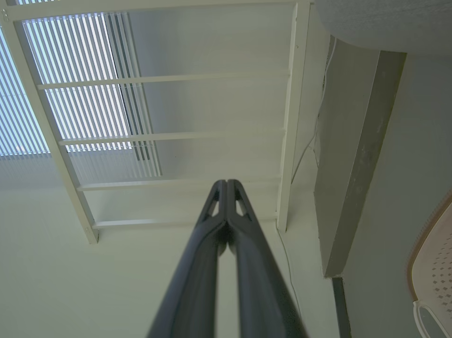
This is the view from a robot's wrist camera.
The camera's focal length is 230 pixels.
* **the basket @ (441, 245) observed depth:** 393 millimeters
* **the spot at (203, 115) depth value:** 969 millimeters
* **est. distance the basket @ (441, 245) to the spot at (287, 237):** 635 millimeters
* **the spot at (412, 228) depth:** 580 millimeters
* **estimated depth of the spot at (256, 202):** 1031 millimeters
